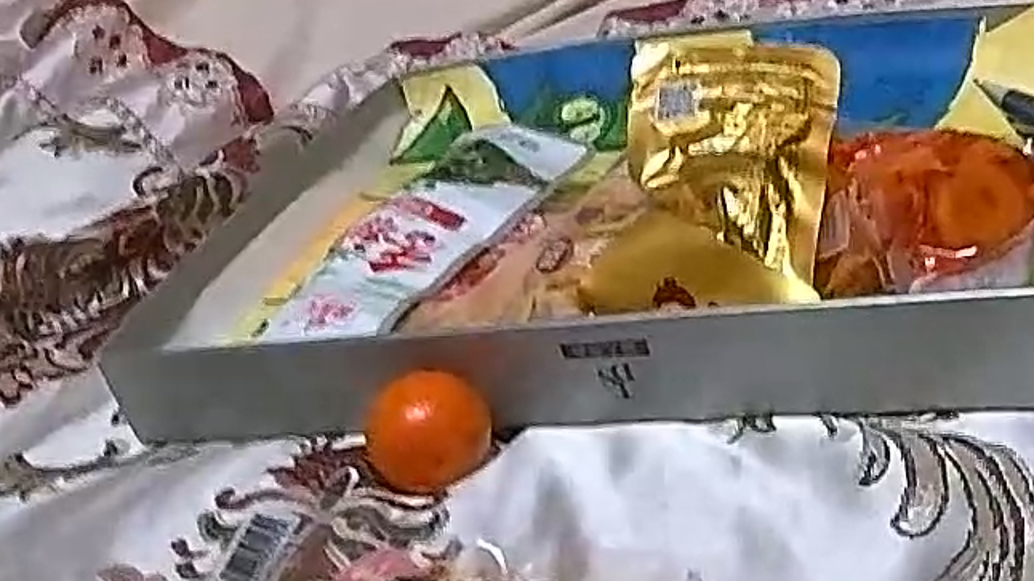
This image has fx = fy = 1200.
The orange snack seen at <429, 432> measures 35 mm across.
Measured in 3D, the distance from the gold packet seen at <732, 122> to the orange snack seen at <429, 432> is 122 mm.
